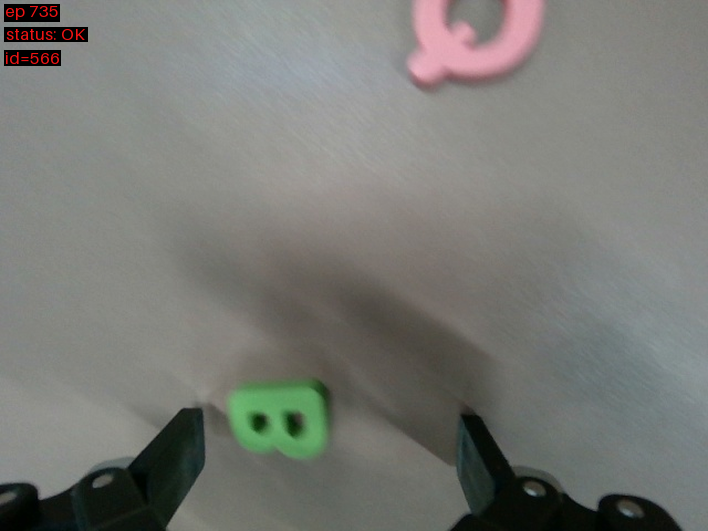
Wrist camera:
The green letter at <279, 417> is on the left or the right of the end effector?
Left.
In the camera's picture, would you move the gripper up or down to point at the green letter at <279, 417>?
Up.
